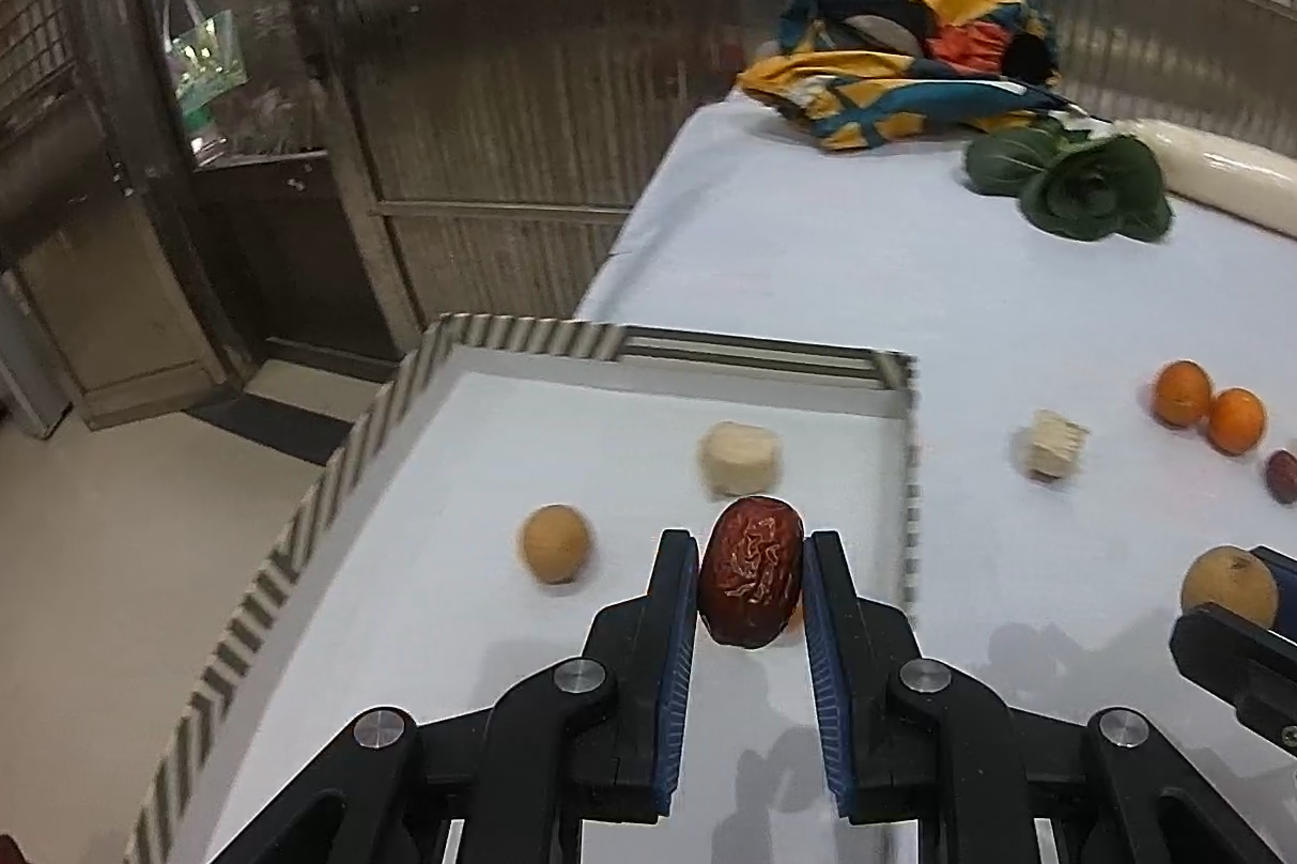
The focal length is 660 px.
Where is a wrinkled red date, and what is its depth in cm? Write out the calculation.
Position in the image: (751, 570)
Opposite edges: (744, 646), (756, 497)
Span in pixels = √((756 - 744)² + (646 - 497)²) = 149 px
Real span ≈ 2.8 cm
Depth = focal length · real span / span in pixels = 660 · 2.8 / 149 = 12.4 cm
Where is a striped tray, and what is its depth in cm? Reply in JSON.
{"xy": [846, 368], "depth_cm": 27.9}
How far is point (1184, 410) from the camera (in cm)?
27.0
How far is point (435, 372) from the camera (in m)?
0.297
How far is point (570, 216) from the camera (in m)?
0.919
